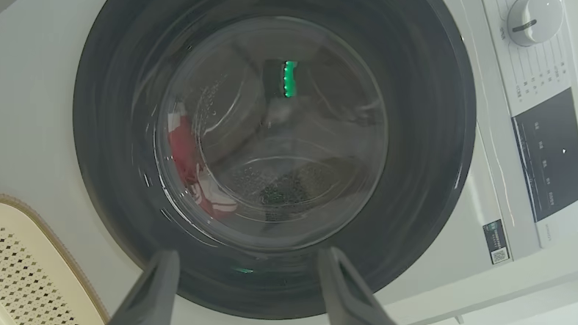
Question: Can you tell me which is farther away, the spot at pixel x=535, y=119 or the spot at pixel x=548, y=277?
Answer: the spot at pixel x=548, y=277

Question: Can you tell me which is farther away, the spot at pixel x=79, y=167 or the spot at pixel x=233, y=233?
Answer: the spot at pixel x=233, y=233

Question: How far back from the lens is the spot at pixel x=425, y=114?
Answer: 42.6 centimeters

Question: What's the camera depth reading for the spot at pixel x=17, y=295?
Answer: 44.2 centimeters

